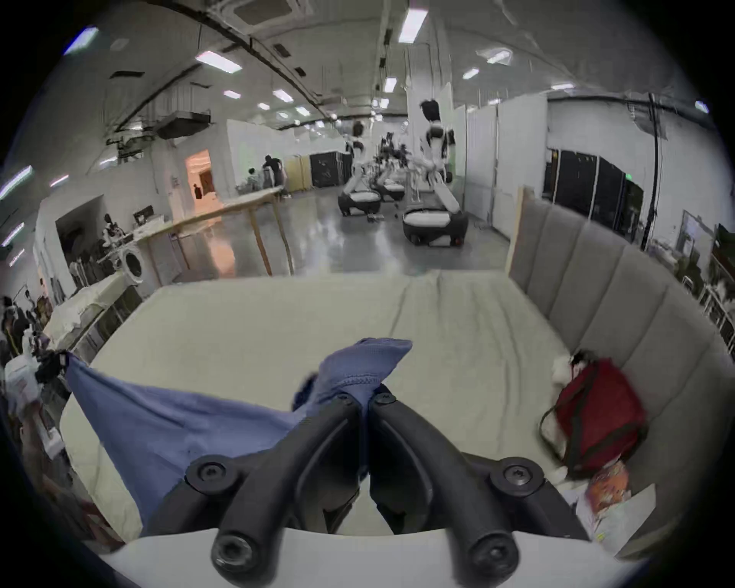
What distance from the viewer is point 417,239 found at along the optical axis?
2214 mm

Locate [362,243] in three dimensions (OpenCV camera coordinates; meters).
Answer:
(-0.062, -0.582, 2.455)

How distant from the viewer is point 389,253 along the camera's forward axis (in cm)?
217.3

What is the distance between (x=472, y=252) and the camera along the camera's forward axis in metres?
2.090

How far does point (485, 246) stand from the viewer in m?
2.203

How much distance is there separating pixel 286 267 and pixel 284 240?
1.110 feet

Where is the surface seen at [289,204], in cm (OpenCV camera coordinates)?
(-208.1, -238.7, 526.9)

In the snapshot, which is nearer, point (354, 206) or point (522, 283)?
point (522, 283)

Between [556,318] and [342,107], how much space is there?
27.587 ft

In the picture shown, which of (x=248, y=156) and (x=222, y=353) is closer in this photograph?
(x=222, y=353)

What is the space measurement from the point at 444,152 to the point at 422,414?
2182 millimetres

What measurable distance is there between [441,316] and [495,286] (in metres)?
0.304

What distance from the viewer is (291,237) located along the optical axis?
9.771 ft

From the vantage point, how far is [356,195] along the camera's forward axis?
10.841 feet

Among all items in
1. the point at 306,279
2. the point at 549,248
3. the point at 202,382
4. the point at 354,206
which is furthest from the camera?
the point at 354,206

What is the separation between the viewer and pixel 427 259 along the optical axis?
2.002 metres

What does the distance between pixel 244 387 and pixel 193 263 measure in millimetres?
3265

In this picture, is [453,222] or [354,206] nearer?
[453,222]

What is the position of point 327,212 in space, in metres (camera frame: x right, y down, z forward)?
(-0.791, -1.595, 3.993)

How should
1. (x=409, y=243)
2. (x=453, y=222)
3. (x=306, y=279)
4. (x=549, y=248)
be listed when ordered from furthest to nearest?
1. (x=409, y=243)
2. (x=453, y=222)
3. (x=306, y=279)
4. (x=549, y=248)

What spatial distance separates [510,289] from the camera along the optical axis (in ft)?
2.399

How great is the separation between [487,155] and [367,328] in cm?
319.2

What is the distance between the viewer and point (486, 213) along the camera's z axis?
275.9 centimetres
